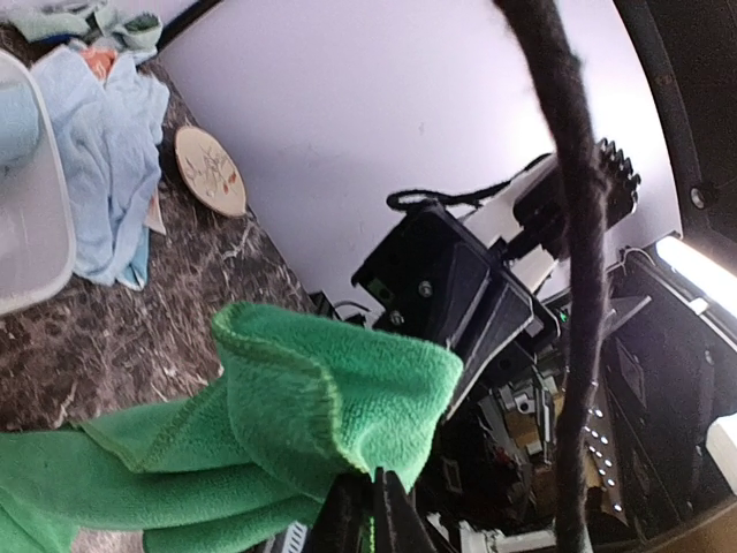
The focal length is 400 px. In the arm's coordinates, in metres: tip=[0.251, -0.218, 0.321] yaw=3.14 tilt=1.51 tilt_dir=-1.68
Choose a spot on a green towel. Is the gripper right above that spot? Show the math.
Green towel: pixel (223, 489)
Spot straight below the gripper: (187, 522)
Gap right in the image ≈ -0.003 m
Gap up in the image ≈ 0.010 m
Image right, in the arm's axes = (cos(yaw), sin(yaw)) = (cos(3.14), sin(3.14)) = (-1.000, 0.002)
Image up, in the arm's axes = (-sin(yaw), cos(yaw)) = (-0.002, -1.000)
Move = gap right * image right + gap up * image up = -0.003 * (-1.000, 0.002) + 0.010 * (-0.002, -1.000) = (0.003, -0.010) m
New position = tip + move = (0.251, -0.218) + (0.003, -0.010) = (0.254, -0.228) m
Length of the move = sqrt(0.003^2 + (-0.010)^2) = 0.010 m
Lined up (within 0.02 m)? 0.010 < 0.02, so yes
